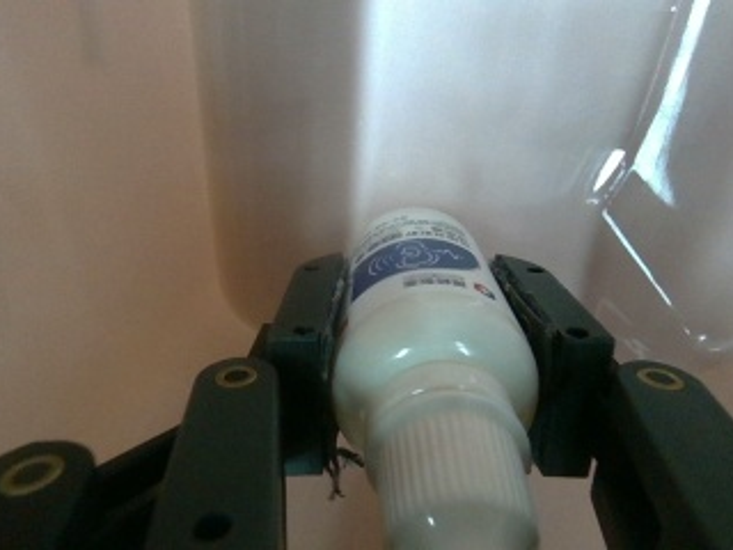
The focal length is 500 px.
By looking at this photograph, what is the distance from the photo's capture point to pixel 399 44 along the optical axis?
4.04 inches

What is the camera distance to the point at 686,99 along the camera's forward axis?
0.335 ft

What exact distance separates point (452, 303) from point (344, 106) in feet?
0.188

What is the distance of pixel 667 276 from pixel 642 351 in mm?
23

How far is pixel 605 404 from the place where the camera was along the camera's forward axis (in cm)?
7.2

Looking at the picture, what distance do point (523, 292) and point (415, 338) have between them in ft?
0.087

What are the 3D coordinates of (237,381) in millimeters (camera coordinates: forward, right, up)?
(73, -19, -16)

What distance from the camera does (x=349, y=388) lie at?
74 mm

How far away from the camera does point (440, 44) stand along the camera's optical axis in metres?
0.102

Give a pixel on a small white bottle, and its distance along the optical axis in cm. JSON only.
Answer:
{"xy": [429, 370], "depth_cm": 6.9}

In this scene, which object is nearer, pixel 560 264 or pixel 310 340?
pixel 310 340

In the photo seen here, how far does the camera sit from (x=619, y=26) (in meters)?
0.097

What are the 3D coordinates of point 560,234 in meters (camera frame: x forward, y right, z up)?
(0.120, 0.047, 0.010)

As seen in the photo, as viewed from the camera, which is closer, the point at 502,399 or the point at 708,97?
the point at 502,399

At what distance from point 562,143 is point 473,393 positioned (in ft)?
0.227

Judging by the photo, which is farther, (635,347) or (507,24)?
(635,347)

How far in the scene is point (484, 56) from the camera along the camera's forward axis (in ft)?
0.336

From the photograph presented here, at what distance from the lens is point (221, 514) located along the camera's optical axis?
0.050 meters
